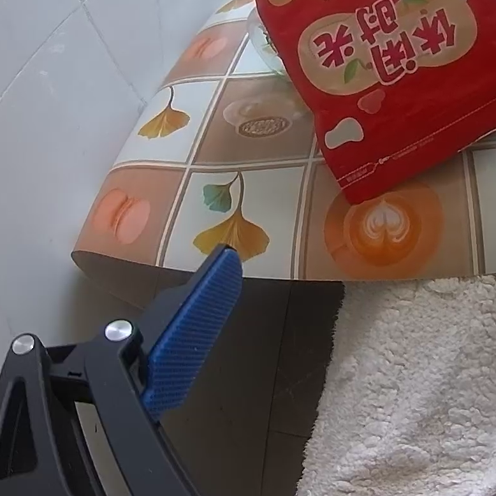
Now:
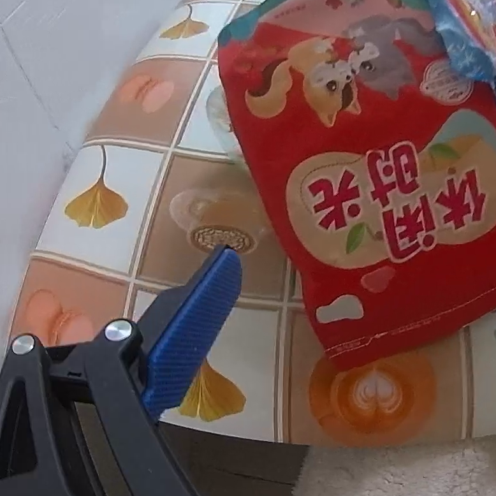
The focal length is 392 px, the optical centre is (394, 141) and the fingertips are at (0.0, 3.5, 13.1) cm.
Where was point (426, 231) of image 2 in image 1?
[408, 57]
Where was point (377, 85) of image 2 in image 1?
out of view
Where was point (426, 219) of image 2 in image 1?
[407, 49]
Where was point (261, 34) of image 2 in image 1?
out of view
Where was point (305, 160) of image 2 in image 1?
[310, 24]
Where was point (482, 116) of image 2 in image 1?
out of view
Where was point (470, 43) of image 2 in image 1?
out of view
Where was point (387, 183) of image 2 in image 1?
[373, 28]
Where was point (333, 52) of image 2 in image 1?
out of view
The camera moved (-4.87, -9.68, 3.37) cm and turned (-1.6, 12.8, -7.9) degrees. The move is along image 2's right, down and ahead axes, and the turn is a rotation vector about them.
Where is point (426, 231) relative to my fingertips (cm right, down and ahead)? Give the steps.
Match in image 1: (408, 57)
Lens distortion: small
Corrected for the turn = (408, 57) rotated by (1.6, -12.8, 7.9) degrees = (332, 41)
Shift in y = 41 - 231 = -190 px
Pixels from centre = 41 - 141 = -100 px
Depth = (focal length × move down - pixels from centre × move ahead) / shift = (392 × (-9.68) - (-100) × 3.37) / (-190) = (-3794.56 - (-337)) / (-190) = -3457.56 / (-190) = 18.2 cm
Right of the camera = (x - centre x) × depth / focal length = (426 - 394) × 18.2 / 392 = 1.5 cm
Down from the camera = (y - centre y) × depth / focal length = (231 - 141) × 18.2 / 392 = 4.2 cm
From the fingertips = (right, down, depth) - fingertips = (1.5, 4.2, 18.2) - (0.0, 3.5, 13.1) = (1.5, 0.7, 5.1) cm
Would closing now pinch that exact spot? no
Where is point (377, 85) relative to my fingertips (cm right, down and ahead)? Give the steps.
Match in image 1: out of view, so can't triangulate
Estimated depth ≈ 18.9 cm
Right of the camera = (x - centre x) × depth / focal length = (377 - 394) × 18.9 / 392 = -0.8 cm
Down from the camera = (y - centre y) × depth / focal length = (85 - 141) × 18.9 / 392 = -2.7 cm
From the fingertips = (right, down, depth) - fingertips = (-0.8, -2.7, 18.9) - (0.0, 3.5, 13.1) = (-0.8, -6.2, 5.8) cm
Would closing now pinch that exact spot? no
